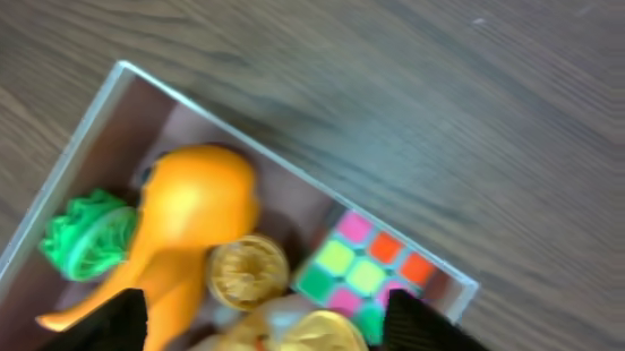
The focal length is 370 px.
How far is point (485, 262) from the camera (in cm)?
24.4
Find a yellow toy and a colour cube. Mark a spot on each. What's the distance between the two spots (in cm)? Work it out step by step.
Yellow toy: at (314, 344), depth ≈ 19.0 cm
Colour cube: at (365, 270), depth ≈ 19.5 cm
Gap in the image plane ≈ 4.7 cm
Depth gap = 19.5 − 19.0 = 0.5 cm
Total distance = √(gap in the image plane² + depth gap²) = √(4.7² + 0.5²) = 4.7 cm
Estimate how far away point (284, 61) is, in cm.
25.4
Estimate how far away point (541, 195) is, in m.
0.239
